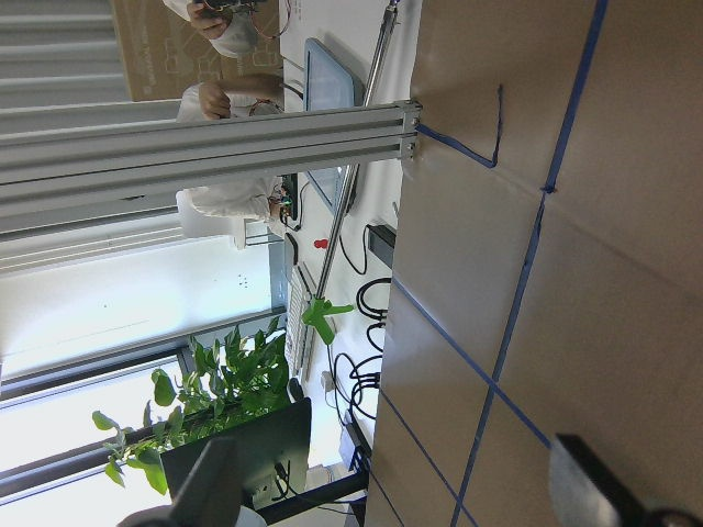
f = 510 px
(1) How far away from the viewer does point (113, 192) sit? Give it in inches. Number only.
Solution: 19.5
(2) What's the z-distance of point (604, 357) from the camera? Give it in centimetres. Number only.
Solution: 44.7
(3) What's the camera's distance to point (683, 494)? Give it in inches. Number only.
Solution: 15.9
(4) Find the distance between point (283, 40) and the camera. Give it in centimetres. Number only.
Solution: 116.6
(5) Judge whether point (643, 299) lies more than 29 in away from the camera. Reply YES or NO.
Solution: NO.
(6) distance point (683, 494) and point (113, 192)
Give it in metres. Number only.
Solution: 0.564
